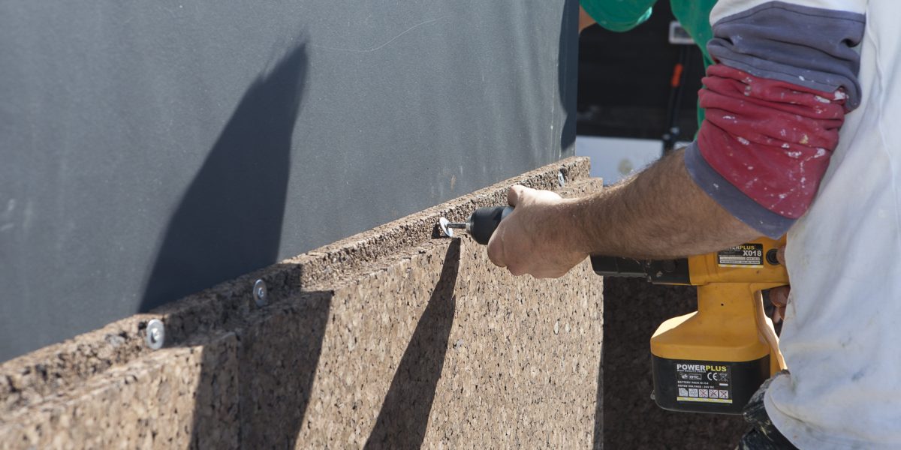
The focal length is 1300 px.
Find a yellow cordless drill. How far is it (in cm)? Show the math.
Pixel: (701, 336)
Edges: (441, 220), (784, 365)
Apparent size = sqrt((784 - 441)^2 + (365 - 220)^2) = 372 px
Physical size: about 31.0 cm
Distance from the camera = focal length * physical size / apparent size = 1300 * 31.0 / 372 = 108.3 cm
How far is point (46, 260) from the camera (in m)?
0.719
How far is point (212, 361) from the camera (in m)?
0.785
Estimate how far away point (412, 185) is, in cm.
111.4
